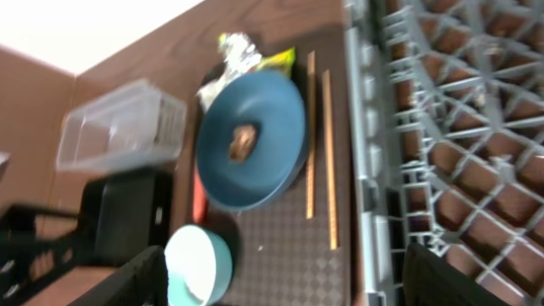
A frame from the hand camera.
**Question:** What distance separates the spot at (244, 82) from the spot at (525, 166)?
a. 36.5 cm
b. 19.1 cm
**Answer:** a

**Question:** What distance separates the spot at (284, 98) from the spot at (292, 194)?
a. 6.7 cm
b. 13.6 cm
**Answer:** b

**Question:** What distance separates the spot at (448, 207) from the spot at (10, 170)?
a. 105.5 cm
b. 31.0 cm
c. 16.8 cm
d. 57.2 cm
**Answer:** a

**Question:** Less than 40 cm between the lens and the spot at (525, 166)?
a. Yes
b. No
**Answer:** a

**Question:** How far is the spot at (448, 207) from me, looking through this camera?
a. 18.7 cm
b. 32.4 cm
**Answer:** b

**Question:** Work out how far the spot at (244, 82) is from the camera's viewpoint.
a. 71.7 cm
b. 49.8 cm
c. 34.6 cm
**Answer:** b

